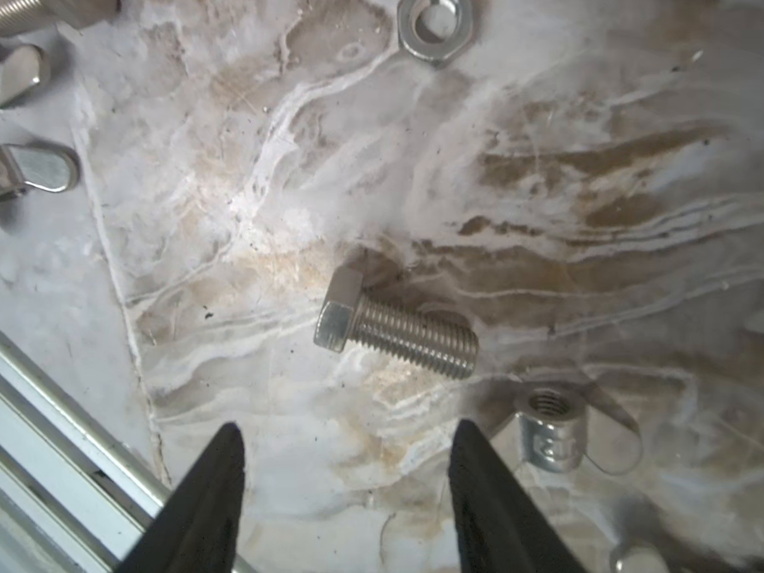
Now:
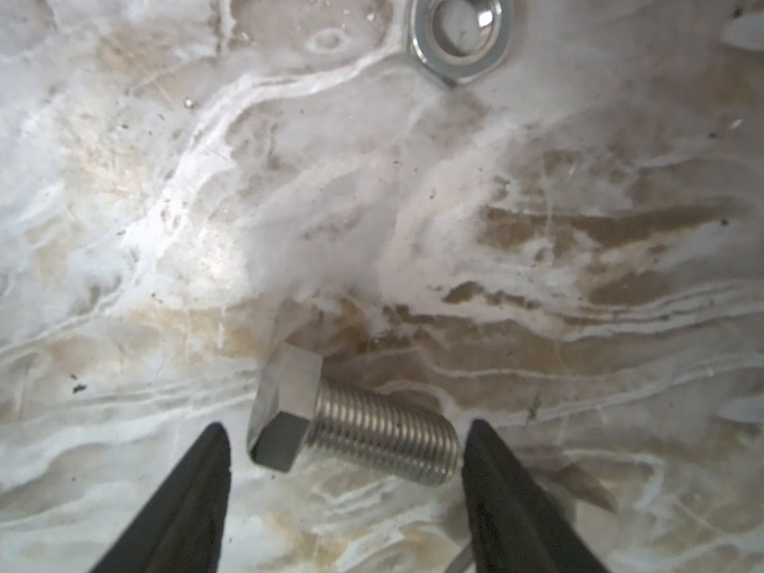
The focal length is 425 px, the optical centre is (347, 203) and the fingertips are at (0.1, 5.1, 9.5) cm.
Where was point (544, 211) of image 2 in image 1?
[531, 152]
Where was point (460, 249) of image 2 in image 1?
[467, 190]
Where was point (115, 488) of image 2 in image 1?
[234, 392]
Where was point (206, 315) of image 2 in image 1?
[286, 257]
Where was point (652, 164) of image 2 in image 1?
[622, 101]
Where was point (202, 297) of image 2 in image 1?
[282, 244]
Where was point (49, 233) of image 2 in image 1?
[188, 207]
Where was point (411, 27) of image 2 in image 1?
[399, 30]
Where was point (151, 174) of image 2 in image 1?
[245, 160]
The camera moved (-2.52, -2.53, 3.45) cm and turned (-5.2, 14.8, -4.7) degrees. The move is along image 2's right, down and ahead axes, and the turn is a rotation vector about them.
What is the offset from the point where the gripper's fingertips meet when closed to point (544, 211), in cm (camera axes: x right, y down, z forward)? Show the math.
In image 1: (531, 152)
Lens distortion: small
Without the rotation = (531, 152) rotated by (5.2, -14.8, 4.7) degrees = (418, 128)
Parallax in x = 418 - 544 = -126 px
Pixels from centre = 418 - 347 = 71 px
Depth = (focal length * move right - pixels from centre * move ahead) / parallax = (425 * (-2.52) - 71 * 3.45) / (-126) = (-1071 - 244.95) / (-126) = -1315.95 / (-126) = 10.4 cm
Right of the camera = (x - centre x) * depth / focal length = (544 - 347) * 10.4 / 425 = 4.8 cm
Down from the camera = (y - centre y) * depth / focal length = (211 - 203) * 10.4 / 425 = 0.2 cm
From the fingertips = (right, down, depth) - fingertips = (4.8, 0.2, 10.4) - (0.1, 5.1, 9.5) = (4.7, -4.9, 0.9) cm
Between the fingers? no
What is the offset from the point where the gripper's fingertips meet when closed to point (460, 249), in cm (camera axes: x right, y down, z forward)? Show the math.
In image 1: (467, 190)
Lens distortion: small
Without the rotation = (467, 190) rotated by (5.2, -14.8, 4.7) degrees = (357, 157)
Parallax in x = 357 - 460 = -103 px
Pixels from centre = 357 - 347 = 10 px
Depth = (focal length * move right - pixels from centre * move ahead) / parallax = (425 * (-2.52) - 10 * 3.45) / (-103) = (-1071 - 34.5) / (-103) = -1105.5 / (-103) = 10.7 cm
Right of the camera = (x - centre x) * depth / focal length = (460 - 347) * 10.7 / 425 = 2.8 cm
Down from the camera = (y - centre y) * depth / focal length = (249 - 203) * 10.7 / 425 = 1.2 cm
From the fingertips = (right, down, depth) - fingertips = (2.8, 1.2, 10.7) - (0.1, 5.1, 9.5) = (2.7, -3.9, 1.2) cm
Between the fingers? no
